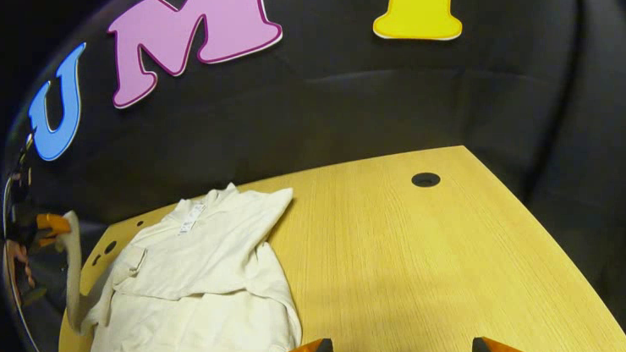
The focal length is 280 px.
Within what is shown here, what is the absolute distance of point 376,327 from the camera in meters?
0.24

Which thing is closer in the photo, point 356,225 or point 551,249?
point 551,249

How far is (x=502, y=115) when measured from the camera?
20.90 inches

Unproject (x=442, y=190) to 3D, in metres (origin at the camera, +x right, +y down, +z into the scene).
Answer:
(0.225, 0.025, 0.439)

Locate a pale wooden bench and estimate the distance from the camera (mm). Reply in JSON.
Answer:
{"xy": [431, 272], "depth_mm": 288}

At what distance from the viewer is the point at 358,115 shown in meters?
0.55

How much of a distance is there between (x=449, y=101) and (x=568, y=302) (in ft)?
1.64

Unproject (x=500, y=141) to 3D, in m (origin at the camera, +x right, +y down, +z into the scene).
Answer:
(0.453, -0.120, 0.565)

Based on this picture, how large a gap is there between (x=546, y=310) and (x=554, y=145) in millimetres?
563

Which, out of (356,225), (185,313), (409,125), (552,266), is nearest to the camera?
(552,266)

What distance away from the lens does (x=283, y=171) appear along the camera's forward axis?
2.115 ft

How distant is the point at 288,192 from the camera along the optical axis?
505mm

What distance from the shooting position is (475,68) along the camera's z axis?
47.2 centimetres

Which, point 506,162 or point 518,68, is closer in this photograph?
point 518,68

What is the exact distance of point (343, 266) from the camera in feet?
1.12

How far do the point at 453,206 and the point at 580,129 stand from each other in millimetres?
458

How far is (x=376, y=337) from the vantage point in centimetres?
22.9

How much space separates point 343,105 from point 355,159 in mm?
154
